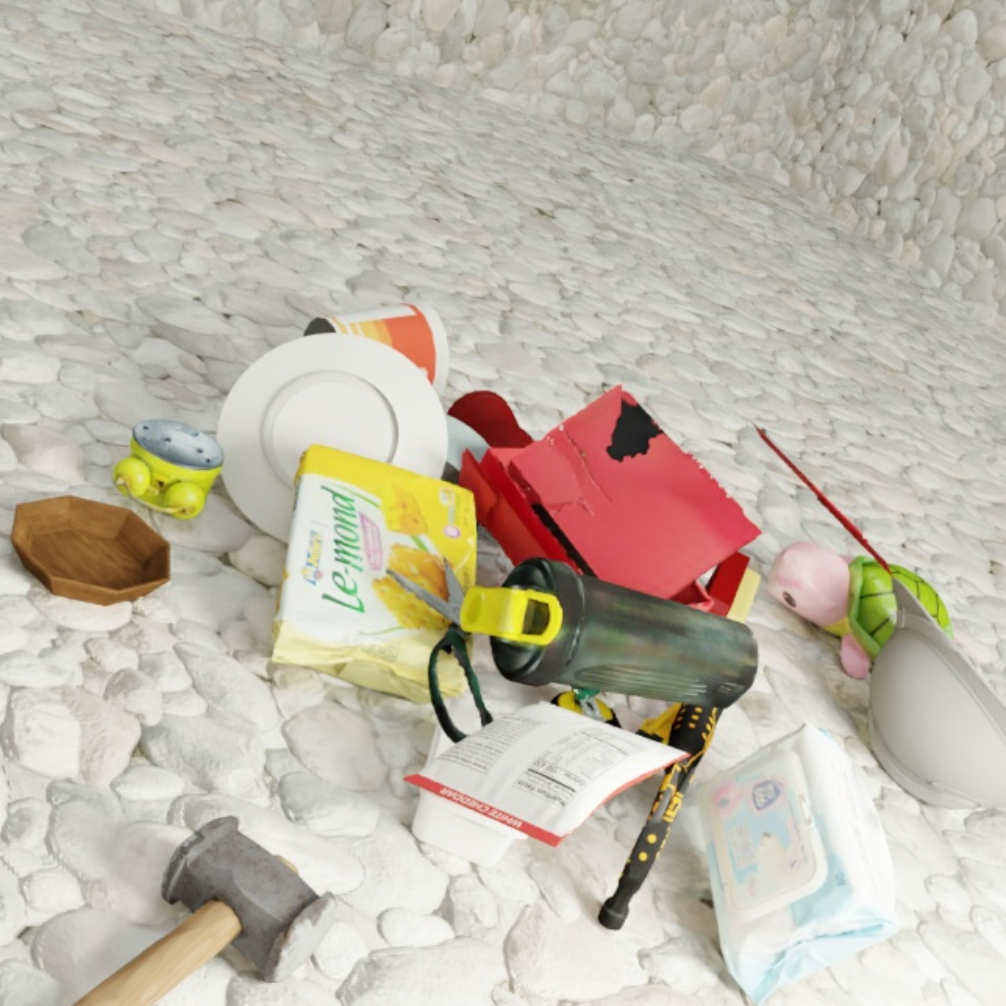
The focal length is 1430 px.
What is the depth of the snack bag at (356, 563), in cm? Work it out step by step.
Edge pixels: (402, 468), (342, 679)
Physical span parallel to the image plane ~ 18.0 cm
Apparent span = sqrt((402 - 342)**2 + (679 - 468)**2) = 219 px
Depth = focal length * physical span / apparent span = 1430 * 18.0 / 219 = 117.5 cm
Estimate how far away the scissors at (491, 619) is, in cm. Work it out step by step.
Edge pixels: (387, 572), (613, 722)
Physical span parallel to the image plane ~ 20.5 cm
Apparent span = sqrt((613 - 387)**2 + (722 - 572)**2) = 271 px
Depth = focal length * physical span / apparent span = 1430 * 20.5 / 271 = 108.2 cm
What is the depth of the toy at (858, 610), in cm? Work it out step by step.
Edge pixels: (767, 573), (951, 631)
Physical span parallel to the image plane ~ 20.1 cm
Apparent span = sqrt((951 - 767)**2 + (631 - 573)**2) = 193 px
Depth = focal length * physical span / apparent span = 1430 * 20.1 / 193 = 148.9 cm
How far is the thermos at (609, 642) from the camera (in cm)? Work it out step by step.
Edge pixels: (494, 638), (747, 691)
Physical span parallel to the image plane ~ 19.5 cm
Apparent span = sqrt((747 - 494)**2 + (691 - 638)**2) = 258 px
Depth = focal length * physical span / apparent span = 1430 * 19.5 / 258 = 108.1 cm
